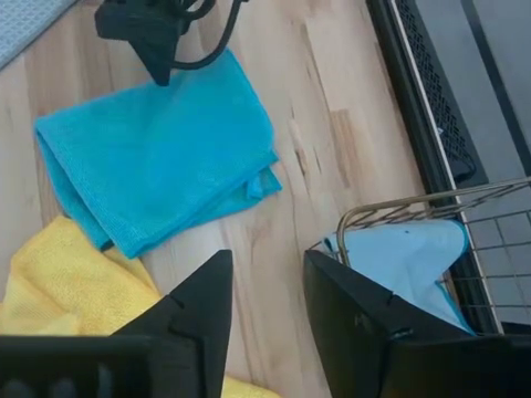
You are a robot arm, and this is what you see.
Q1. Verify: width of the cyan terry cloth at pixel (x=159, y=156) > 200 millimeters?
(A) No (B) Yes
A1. (A)

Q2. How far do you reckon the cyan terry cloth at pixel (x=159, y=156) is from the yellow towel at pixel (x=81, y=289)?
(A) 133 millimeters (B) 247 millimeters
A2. (A)

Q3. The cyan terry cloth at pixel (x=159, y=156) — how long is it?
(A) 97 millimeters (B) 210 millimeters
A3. (B)

